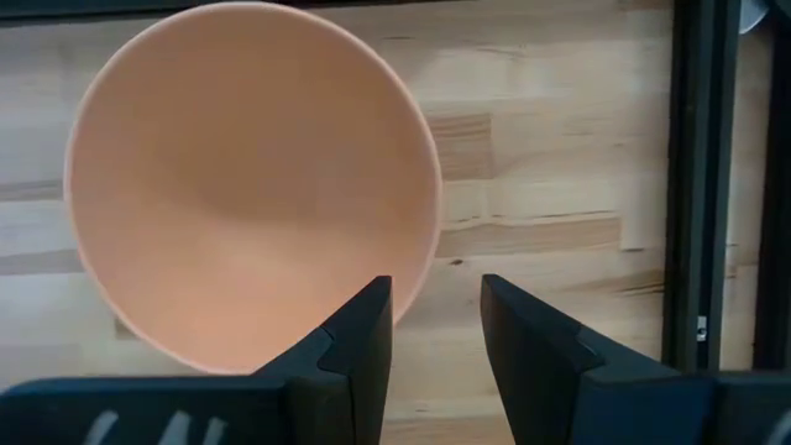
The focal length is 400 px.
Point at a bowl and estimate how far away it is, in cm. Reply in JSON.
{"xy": [253, 181], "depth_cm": 22.8}
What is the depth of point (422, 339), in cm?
24.8
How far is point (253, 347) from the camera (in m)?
0.182
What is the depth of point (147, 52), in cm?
15.6
